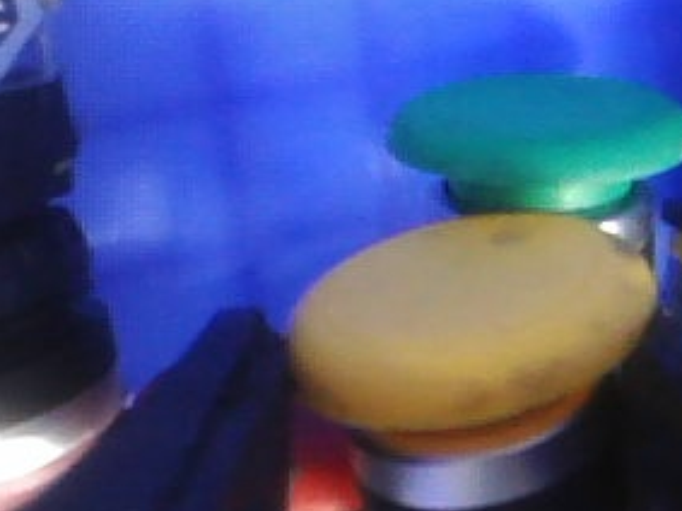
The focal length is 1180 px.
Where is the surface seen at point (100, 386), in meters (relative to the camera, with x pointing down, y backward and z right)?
(0.014, -0.134, -0.026)

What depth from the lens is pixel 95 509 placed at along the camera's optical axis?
0.267 ft

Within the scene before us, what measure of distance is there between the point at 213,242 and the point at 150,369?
1.9 cm

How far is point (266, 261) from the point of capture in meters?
0.163

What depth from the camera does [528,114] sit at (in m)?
0.139

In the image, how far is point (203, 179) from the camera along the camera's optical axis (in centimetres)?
15.8

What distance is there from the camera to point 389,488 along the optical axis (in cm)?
11.5

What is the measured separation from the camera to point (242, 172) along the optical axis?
15.8 cm

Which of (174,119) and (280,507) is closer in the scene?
(280,507)

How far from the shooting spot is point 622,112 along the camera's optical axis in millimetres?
136

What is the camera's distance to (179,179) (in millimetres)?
157

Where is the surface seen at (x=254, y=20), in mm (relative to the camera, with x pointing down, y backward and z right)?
(-30, -153, -11)

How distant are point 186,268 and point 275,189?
0.016 meters

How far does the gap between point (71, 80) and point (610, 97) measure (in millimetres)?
67

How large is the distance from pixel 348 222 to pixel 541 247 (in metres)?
0.049

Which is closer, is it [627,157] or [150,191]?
[627,157]

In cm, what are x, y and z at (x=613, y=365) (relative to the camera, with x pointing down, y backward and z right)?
(1.0, -10.9, 2.5)

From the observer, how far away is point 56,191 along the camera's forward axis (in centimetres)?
12.5

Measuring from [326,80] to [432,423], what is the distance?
0.212 feet

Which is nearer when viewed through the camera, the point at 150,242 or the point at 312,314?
the point at 312,314
